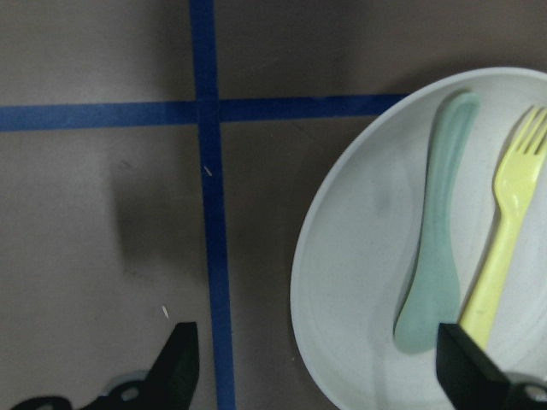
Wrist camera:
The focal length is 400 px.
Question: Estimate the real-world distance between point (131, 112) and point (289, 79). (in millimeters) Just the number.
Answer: 70

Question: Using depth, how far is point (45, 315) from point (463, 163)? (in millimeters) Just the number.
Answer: 215

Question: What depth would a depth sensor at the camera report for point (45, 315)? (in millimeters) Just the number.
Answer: 177

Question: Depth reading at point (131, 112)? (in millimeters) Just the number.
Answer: 166

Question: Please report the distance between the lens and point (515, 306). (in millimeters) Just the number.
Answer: 249

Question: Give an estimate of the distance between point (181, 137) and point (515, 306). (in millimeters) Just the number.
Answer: 227

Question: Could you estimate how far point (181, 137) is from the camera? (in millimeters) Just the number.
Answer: 174

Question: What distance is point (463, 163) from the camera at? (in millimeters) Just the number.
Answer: 205

